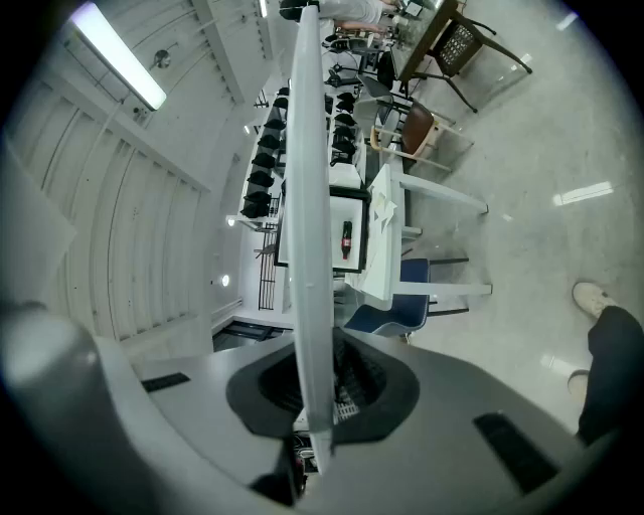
Q1. From the camera, how far is point <364, 148>, in meters?
A1. 1.46m

Q2. What's the distance to point <264, 217> from the camera position, in meters?
A2. 1.38m

Q3. Point <208, 162> closer than point <420, 158>?
A3. No

Q4. Find the real distance, not the image one, between point <211, 183> and point <264, 217>. I need it in meters.
A4. 1.50m

